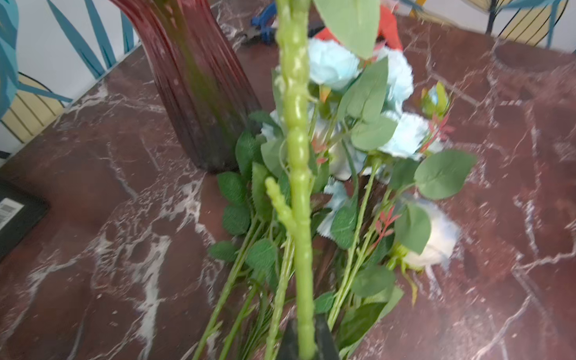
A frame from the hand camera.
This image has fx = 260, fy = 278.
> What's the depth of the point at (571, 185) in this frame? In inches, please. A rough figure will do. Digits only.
11
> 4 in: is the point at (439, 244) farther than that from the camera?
yep
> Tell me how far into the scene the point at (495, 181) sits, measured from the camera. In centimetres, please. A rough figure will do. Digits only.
30
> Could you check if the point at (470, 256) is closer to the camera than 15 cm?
nope
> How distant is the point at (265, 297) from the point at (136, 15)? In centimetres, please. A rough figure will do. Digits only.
24
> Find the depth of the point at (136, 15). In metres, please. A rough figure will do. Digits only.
0.19
